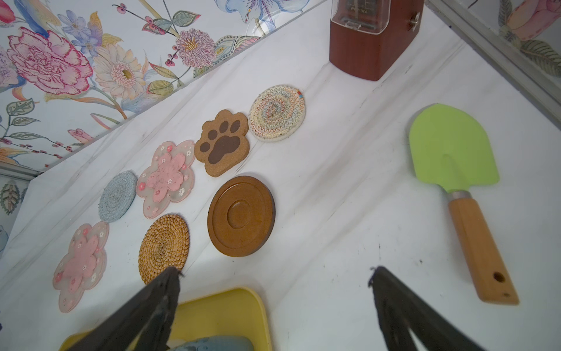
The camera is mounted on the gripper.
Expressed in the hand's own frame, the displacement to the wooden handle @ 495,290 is 0.170 meters right, 0.058 meters down and 0.030 meters forward.
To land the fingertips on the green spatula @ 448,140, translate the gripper 0.201 meters right, 0.011 meters up and 0.146 meters forward.
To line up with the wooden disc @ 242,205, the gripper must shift left.
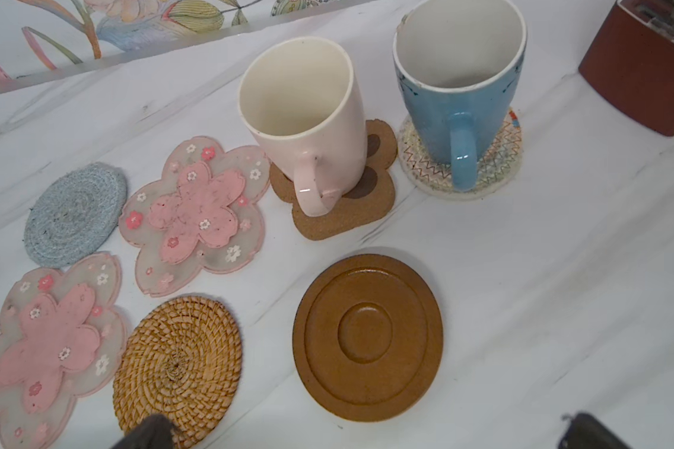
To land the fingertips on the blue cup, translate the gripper 0.071 meters right, 0.062 meters up and 0.240 meters forward.
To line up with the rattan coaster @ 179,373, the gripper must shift left.
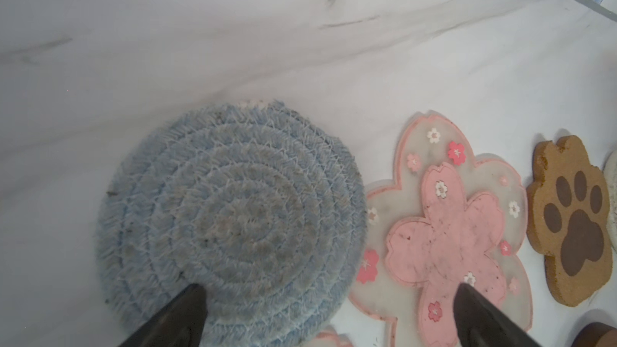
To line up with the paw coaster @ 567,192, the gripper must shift right.
